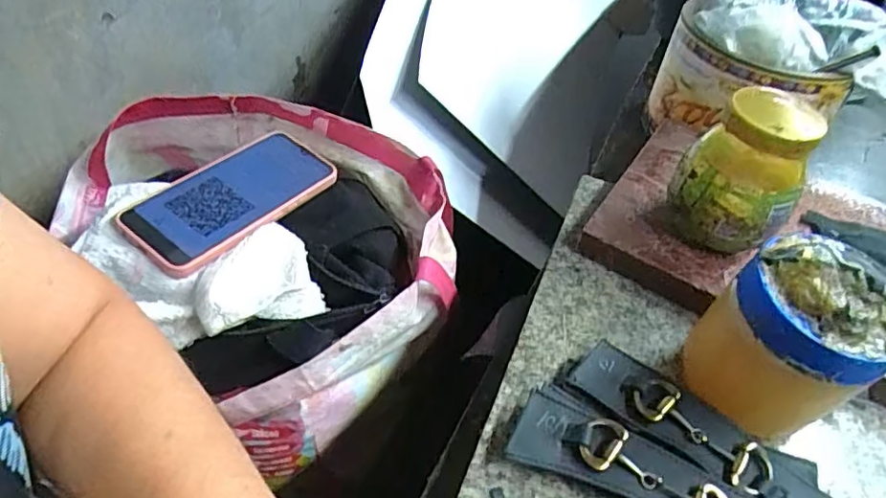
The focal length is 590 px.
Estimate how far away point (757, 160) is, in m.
0.339
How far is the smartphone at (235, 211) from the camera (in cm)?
48.2
